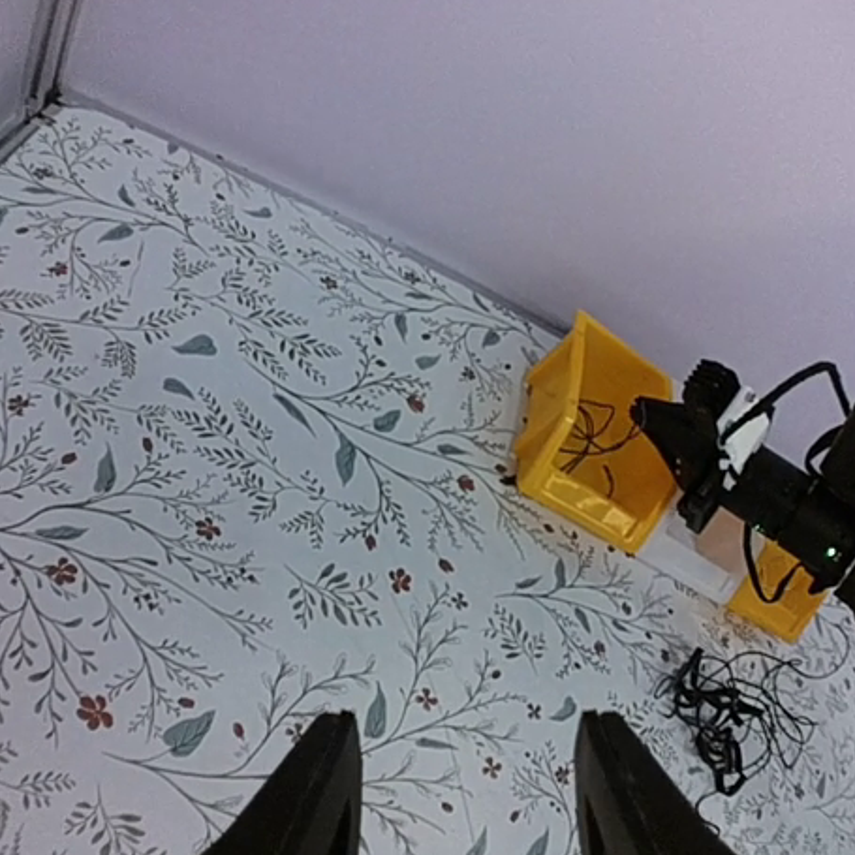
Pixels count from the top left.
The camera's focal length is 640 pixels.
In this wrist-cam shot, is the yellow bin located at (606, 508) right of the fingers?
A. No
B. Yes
B
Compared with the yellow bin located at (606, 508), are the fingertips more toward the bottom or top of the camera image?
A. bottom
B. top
A
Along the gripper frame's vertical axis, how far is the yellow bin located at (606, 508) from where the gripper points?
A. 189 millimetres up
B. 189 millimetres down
B
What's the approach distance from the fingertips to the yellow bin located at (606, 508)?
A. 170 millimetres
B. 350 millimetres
B
